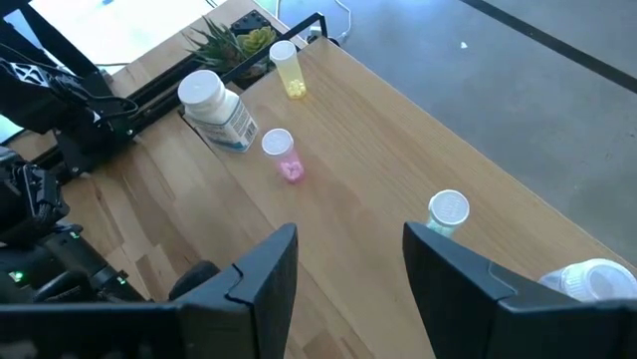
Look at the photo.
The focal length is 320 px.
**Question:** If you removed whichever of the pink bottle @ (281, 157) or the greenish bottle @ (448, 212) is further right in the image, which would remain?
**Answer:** The pink bottle

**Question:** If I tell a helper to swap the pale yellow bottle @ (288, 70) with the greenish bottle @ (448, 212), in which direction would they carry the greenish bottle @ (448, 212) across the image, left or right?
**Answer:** Left

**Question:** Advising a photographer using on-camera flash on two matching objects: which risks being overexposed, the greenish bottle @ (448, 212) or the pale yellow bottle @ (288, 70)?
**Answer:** The greenish bottle

